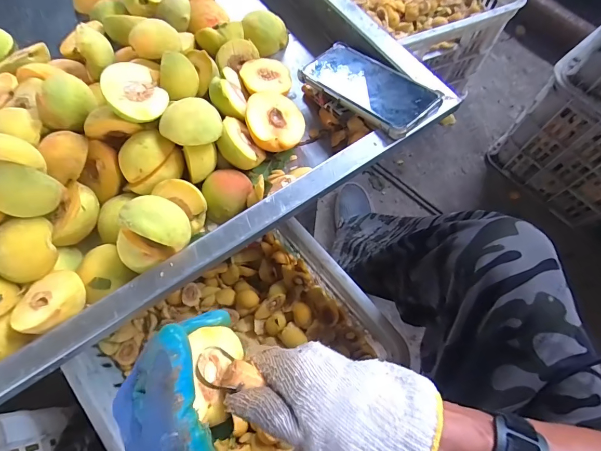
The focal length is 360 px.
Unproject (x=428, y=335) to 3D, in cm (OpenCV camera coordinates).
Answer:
(16.1, 13.9, 45.0)

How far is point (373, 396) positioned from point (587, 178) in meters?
0.747

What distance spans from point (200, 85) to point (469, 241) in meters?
0.345

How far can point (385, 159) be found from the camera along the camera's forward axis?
0.890 m

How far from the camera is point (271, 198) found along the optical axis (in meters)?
0.352

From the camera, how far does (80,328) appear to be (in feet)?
1.000

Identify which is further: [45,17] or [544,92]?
[544,92]

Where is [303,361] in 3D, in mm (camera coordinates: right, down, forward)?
(2, 97, 254)

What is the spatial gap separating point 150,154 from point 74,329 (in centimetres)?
17.3

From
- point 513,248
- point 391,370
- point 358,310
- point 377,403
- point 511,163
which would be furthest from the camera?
point 511,163

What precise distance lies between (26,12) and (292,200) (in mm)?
526

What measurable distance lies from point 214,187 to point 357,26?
0.267 meters

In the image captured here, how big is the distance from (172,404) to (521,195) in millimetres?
899

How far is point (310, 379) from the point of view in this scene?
24.7 cm

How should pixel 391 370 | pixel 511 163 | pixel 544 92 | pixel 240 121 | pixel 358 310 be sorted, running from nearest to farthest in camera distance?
pixel 391 370
pixel 240 121
pixel 358 310
pixel 544 92
pixel 511 163

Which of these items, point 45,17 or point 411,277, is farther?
point 45,17

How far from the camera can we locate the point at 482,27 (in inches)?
28.26

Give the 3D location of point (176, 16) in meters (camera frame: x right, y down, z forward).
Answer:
(-0.162, -0.271, 0.465)

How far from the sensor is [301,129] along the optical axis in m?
0.418

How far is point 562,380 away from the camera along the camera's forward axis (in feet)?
0.960

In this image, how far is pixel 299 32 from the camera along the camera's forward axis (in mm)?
556

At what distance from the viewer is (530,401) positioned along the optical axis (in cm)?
29.9
